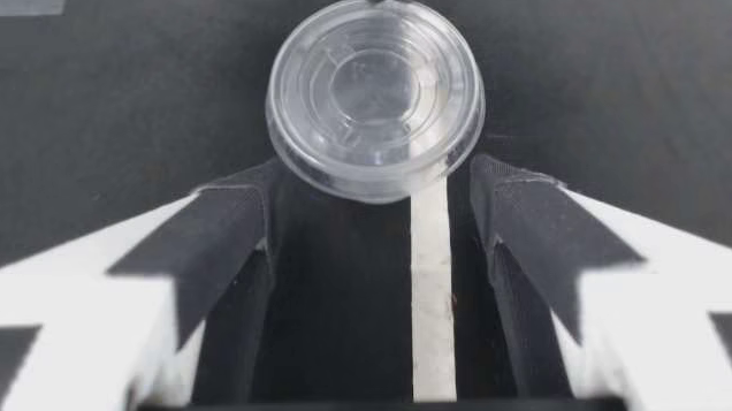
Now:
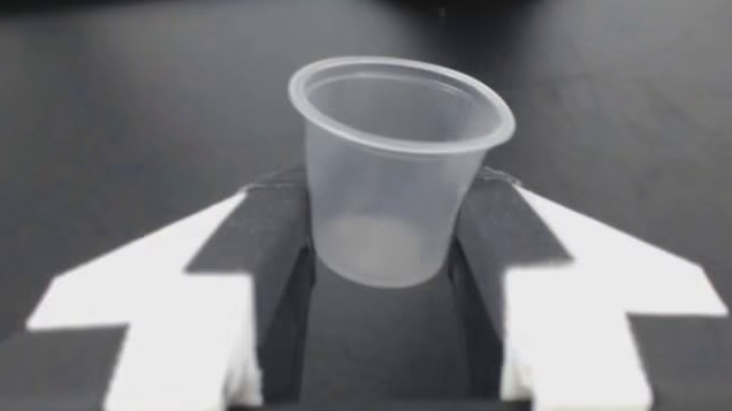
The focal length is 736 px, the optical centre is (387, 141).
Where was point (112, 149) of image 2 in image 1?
out of view
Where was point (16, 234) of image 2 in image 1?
out of view
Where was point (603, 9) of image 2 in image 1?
out of view
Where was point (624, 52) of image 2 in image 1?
out of view
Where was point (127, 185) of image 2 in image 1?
out of view
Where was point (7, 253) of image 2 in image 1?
out of view
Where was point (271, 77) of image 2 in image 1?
out of view
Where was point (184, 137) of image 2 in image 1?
out of view
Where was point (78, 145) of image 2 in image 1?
out of view
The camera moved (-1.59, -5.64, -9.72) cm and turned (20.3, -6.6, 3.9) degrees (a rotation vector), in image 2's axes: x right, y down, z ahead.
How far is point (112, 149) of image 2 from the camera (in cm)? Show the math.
Same point in image 1: out of view, so can't triangulate
Depth by eye ≈ 40.9 cm
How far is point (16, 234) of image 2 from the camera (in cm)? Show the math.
Same point in image 1: out of view, so can't triangulate
Depth by eye ≈ 37.3 cm
